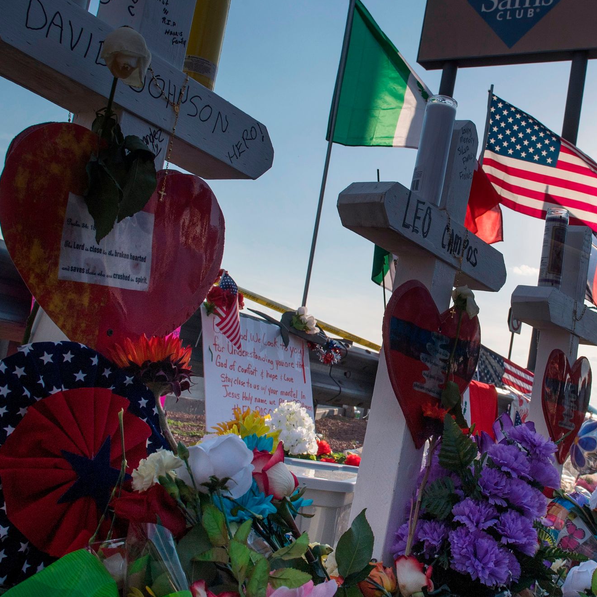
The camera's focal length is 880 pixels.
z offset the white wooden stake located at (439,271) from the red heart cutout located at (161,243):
0.29 meters.
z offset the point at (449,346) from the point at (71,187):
0.42 meters.
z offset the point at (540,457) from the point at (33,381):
0.35 meters.
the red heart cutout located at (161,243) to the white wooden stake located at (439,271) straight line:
0.52 meters.
